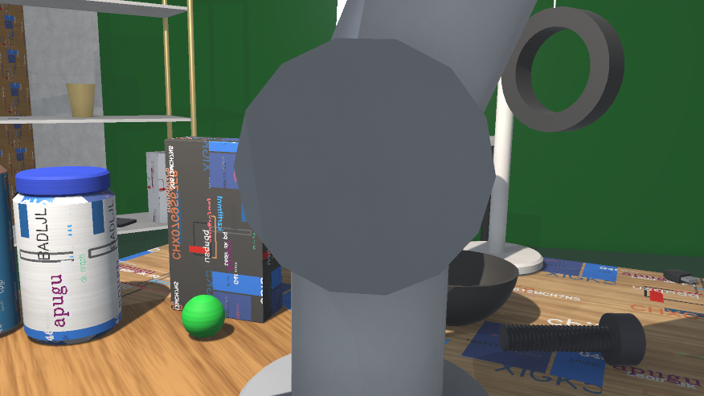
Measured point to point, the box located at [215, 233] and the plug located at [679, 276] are 48.6 cm apart.
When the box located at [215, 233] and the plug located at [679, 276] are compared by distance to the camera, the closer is the box.
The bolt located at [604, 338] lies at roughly 41.8 cm from the camera.
